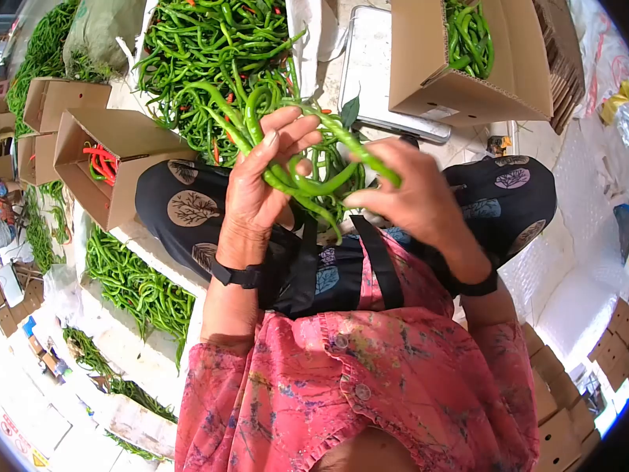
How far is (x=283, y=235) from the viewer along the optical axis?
412 mm

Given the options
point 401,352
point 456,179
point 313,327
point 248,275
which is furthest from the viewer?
point 456,179

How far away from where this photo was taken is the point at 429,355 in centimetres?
20.3

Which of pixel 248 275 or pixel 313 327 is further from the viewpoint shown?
pixel 248 275

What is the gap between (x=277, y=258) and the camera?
34.6 cm

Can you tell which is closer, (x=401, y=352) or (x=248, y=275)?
(x=401, y=352)

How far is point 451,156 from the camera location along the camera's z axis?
0.596m

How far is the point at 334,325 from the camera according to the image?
0.247 meters

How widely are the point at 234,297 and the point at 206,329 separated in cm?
7.4

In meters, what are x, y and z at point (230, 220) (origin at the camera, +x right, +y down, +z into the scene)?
(-0.095, -0.017, 0.263)

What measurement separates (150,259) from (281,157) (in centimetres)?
48.5

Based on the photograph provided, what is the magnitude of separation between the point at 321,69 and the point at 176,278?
685mm

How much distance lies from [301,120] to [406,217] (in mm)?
138

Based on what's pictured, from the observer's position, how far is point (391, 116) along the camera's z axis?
0.498 metres

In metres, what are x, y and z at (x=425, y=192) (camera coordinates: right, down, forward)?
(0.101, -0.038, 0.200)

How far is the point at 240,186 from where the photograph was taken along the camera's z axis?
0.236 metres

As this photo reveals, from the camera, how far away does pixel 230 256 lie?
285mm

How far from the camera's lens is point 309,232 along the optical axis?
455 millimetres

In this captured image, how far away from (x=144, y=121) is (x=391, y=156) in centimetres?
80.9

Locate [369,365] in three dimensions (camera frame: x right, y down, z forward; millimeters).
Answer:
(55, 127, 208)

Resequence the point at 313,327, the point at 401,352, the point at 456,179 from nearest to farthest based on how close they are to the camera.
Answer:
1. the point at 401,352
2. the point at 313,327
3. the point at 456,179

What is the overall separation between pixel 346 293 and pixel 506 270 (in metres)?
0.578
